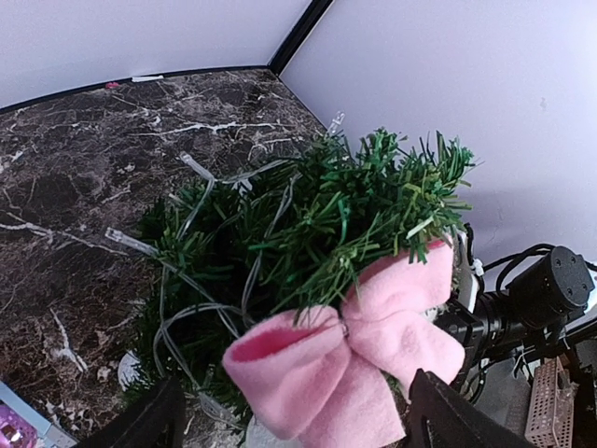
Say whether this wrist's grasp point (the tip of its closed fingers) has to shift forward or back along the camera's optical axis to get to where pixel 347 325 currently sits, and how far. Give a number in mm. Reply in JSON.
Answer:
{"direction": "forward", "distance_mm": 20}

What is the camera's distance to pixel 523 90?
0.468 meters

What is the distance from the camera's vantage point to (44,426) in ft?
0.463

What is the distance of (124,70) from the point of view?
0.463 metres

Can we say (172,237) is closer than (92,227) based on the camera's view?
Yes

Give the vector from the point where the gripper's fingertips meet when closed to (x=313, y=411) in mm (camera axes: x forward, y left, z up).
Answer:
(11, -6, -14)

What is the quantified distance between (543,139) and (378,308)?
628 mm

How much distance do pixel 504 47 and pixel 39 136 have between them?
0.793m

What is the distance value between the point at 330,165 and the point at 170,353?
4.42 inches

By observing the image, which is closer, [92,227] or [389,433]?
[389,433]

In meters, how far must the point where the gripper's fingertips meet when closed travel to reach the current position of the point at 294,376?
0.007

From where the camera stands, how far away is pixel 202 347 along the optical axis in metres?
0.130

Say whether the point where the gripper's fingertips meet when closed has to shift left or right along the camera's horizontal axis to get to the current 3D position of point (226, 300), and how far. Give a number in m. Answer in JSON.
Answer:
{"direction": "left", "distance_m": 0.030}

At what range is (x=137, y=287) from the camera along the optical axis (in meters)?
0.314

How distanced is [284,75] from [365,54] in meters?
0.237

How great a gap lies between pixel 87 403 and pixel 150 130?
37.0 centimetres

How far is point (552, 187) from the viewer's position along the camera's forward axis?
0.497 meters

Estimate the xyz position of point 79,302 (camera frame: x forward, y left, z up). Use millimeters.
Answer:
(269, 213, -78)

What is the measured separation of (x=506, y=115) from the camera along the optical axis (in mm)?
511

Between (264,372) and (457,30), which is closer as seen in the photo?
(264,372)

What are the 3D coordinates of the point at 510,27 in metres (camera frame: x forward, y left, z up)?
(0.432, -0.424, 0.380)

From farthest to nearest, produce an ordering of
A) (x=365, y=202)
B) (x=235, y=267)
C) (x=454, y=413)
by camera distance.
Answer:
(x=235, y=267) → (x=365, y=202) → (x=454, y=413)

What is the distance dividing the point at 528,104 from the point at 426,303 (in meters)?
0.596

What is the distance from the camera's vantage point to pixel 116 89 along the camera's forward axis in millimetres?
434

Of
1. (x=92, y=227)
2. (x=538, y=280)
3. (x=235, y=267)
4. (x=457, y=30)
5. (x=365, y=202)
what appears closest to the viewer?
(x=365, y=202)

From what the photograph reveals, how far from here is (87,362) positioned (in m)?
0.244

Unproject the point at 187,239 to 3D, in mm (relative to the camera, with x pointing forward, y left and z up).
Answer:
(136, 45, -6)
